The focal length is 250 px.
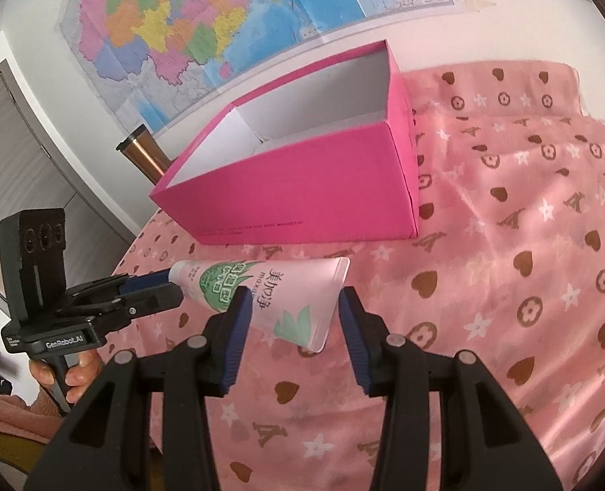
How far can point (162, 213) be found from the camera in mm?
514

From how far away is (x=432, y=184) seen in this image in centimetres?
21.2

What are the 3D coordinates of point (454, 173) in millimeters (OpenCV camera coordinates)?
(147, -67, 203)

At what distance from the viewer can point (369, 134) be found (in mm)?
127

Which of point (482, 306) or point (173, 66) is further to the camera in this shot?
point (173, 66)

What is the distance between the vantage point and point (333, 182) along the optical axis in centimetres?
16.8

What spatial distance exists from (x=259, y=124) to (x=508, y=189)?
1.326ft

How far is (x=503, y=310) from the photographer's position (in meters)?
0.119

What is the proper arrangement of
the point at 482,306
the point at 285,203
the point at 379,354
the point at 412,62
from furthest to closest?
1. the point at 412,62
2. the point at 285,203
3. the point at 482,306
4. the point at 379,354

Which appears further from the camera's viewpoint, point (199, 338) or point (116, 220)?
point (116, 220)

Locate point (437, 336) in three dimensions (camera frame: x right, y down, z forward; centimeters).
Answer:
(8.5, 5.8, 13.6)

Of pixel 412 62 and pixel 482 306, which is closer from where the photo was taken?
pixel 482 306

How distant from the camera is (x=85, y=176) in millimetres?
1005

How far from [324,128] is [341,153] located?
26.3 centimetres

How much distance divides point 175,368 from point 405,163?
0.167m

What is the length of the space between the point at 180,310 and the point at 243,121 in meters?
0.344

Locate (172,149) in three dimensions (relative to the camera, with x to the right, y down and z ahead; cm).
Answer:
(-37.7, -27.4, 62.3)

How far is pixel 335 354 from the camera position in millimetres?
163

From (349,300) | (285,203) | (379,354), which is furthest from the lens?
(285,203)

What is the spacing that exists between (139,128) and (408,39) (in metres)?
0.546

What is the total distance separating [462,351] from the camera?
6.8cm

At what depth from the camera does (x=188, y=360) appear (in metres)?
0.068

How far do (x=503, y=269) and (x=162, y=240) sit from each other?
1.619 ft
